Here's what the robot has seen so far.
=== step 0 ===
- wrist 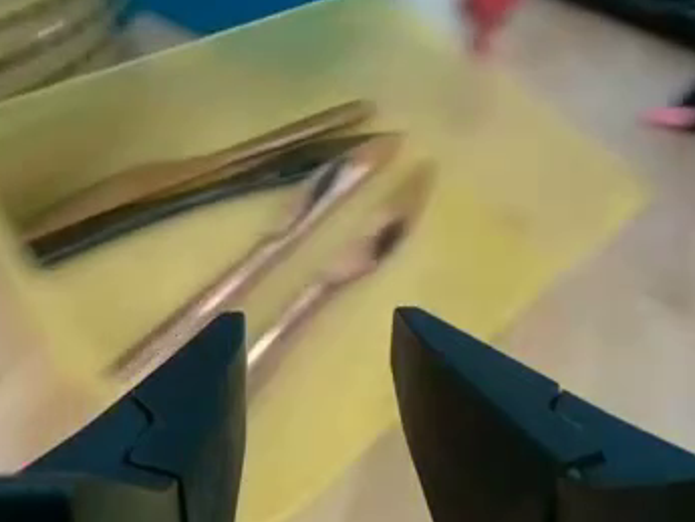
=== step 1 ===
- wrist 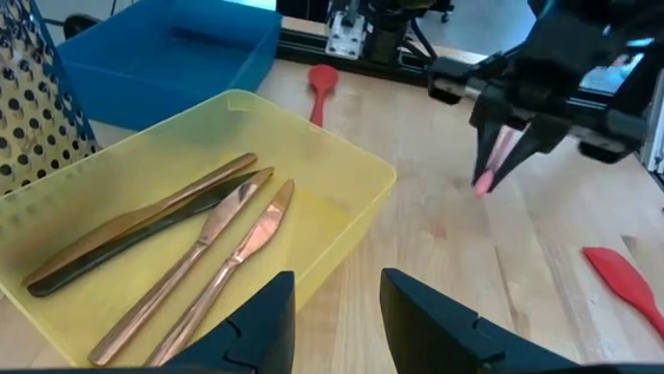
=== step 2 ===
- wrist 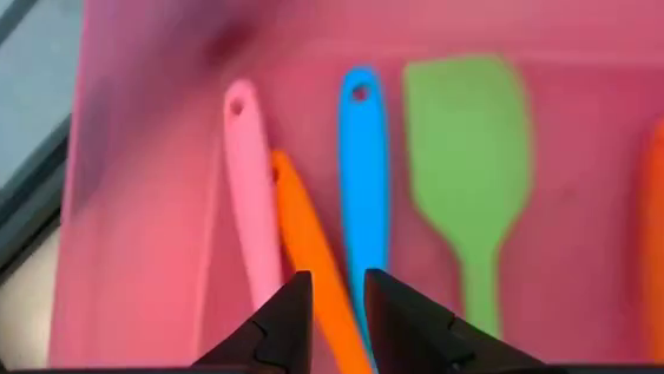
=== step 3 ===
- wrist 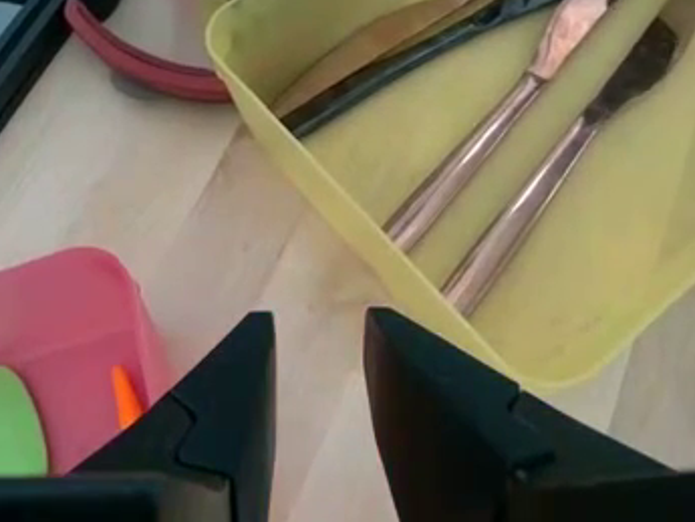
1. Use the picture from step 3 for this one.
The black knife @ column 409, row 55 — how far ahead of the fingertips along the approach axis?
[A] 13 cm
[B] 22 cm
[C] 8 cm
B
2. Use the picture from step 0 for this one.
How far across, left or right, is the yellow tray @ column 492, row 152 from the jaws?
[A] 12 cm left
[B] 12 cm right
B
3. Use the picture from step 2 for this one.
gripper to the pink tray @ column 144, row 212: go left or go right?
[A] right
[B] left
B
